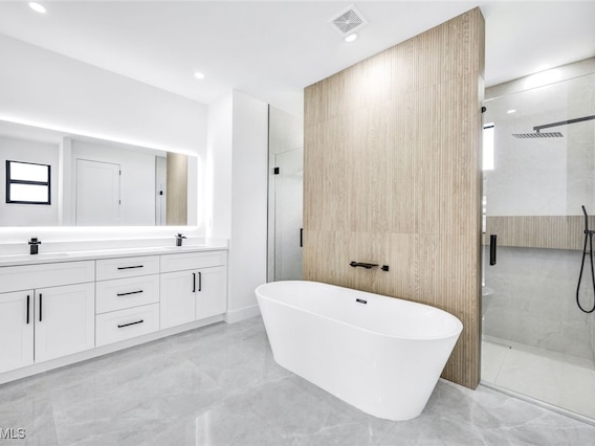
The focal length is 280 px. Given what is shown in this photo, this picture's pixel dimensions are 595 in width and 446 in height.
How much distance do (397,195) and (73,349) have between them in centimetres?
291

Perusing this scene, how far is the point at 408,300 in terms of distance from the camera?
223 cm

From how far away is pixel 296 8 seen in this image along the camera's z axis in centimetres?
199

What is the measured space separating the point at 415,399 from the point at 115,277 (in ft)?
8.08

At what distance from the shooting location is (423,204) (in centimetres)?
221

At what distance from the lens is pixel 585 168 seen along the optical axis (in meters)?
1.91

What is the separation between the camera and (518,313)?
2310 millimetres

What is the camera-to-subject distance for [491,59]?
101 inches

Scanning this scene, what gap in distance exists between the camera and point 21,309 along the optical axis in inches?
74.6

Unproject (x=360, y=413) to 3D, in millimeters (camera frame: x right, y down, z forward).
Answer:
(385, 1168, 1708)

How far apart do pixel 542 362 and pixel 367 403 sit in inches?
60.5

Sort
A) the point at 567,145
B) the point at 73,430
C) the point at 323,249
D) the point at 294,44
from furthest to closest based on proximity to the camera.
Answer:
1. the point at 323,249
2. the point at 294,44
3. the point at 567,145
4. the point at 73,430

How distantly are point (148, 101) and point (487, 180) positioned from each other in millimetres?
3447

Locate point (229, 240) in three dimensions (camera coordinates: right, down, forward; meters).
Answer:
(-0.81, 0.20, 3.23)

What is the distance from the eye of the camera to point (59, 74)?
248cm

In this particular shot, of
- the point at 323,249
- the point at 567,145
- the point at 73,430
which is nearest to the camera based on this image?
the point at 73,430

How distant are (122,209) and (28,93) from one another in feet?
4.08

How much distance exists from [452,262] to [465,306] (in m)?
0.32

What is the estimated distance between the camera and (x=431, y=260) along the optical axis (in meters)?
2.18

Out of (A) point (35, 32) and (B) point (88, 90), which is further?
(B) point (88, 90)

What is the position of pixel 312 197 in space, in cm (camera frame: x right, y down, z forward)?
(16, -28, 304)

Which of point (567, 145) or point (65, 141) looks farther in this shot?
point (65, 141)

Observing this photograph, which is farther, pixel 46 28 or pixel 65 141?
pixel 65 141
